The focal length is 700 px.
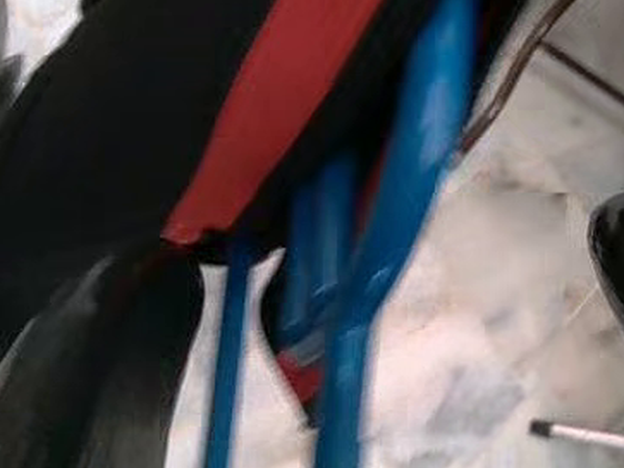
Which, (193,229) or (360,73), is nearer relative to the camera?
(360,73)

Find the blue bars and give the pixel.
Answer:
[342, 429]

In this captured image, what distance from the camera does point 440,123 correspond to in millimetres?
92

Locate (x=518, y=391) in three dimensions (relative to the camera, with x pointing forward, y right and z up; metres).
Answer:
(1.062, 0.320, -0.245)

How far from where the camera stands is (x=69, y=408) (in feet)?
0.204

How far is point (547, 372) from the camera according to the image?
1.097 meters

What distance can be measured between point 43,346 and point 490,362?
3.416ft

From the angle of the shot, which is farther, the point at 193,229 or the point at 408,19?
the point at 193,229

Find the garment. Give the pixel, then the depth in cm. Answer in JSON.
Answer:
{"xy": [306, 52], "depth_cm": 10.7}

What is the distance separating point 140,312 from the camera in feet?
0.257

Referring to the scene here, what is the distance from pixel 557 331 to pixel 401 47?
43.97 inches

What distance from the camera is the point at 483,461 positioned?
1.009 m

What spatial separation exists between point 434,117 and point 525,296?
3.513 feet

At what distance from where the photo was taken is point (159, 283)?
0.281 ft

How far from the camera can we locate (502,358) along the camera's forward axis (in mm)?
1060

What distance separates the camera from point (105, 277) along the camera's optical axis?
7.9cm

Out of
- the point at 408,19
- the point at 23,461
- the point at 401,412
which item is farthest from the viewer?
the point at 401,412

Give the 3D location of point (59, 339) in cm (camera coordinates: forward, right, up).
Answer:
(6.9, -2.5, -1.1)

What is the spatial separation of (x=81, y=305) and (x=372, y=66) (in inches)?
2.03
